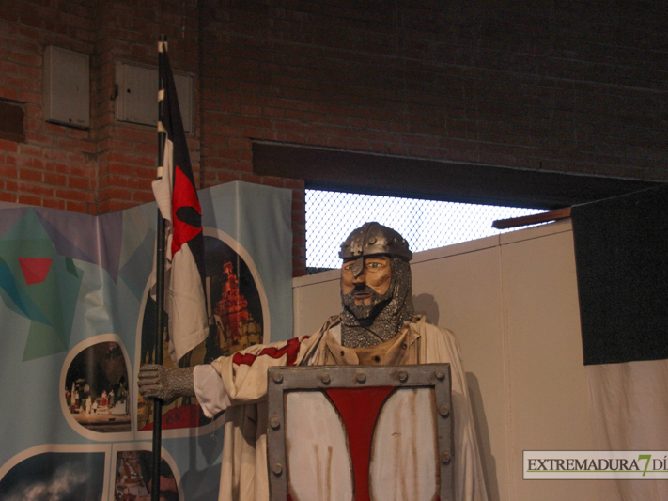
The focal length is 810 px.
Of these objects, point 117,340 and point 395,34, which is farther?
point 395,34

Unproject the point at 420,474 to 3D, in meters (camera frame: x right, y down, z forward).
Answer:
(0.25, 0.64, 2.33)

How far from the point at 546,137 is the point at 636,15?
1223mm

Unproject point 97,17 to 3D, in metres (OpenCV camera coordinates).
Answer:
(-1.25, -1.23, 4.26)

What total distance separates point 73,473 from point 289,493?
1.39 metres

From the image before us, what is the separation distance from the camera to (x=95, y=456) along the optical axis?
342 cm

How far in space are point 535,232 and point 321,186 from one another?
2.10 m

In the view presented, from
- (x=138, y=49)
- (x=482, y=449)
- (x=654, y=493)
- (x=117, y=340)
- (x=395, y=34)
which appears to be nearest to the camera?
(x=654, y=493)

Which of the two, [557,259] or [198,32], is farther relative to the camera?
[198,32]

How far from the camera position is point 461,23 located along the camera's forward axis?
517 centimetres

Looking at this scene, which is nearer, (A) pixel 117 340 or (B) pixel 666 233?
(B) pixel 666 233

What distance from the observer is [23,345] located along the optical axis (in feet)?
10.8

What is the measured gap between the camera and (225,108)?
14.7ft

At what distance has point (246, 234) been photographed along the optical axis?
3603 mm

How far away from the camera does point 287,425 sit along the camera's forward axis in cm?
240

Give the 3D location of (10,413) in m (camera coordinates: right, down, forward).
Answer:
(-1.29, 0.65, 3.22)

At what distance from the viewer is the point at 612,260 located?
8.22 feet

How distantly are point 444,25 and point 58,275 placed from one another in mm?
2933

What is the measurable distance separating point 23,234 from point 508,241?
1973 mm

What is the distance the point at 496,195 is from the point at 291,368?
2.98 metres

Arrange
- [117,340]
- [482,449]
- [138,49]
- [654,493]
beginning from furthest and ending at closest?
[138,49] → [117,340] → [482,449] → [654,493]

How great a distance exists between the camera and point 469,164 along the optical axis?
5005 millimetres

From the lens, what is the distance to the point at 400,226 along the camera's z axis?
493cm
